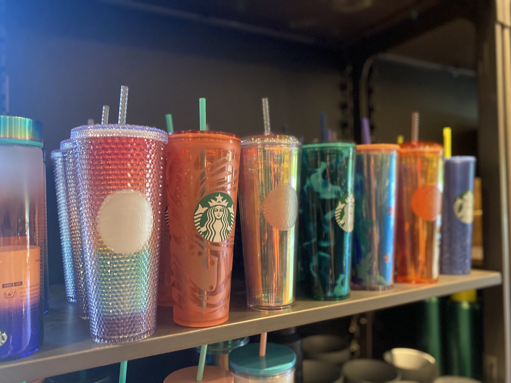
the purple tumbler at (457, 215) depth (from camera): 88 cm.
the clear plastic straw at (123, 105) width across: 1 cm.
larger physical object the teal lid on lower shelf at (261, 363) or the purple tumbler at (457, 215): The purple tumbler.
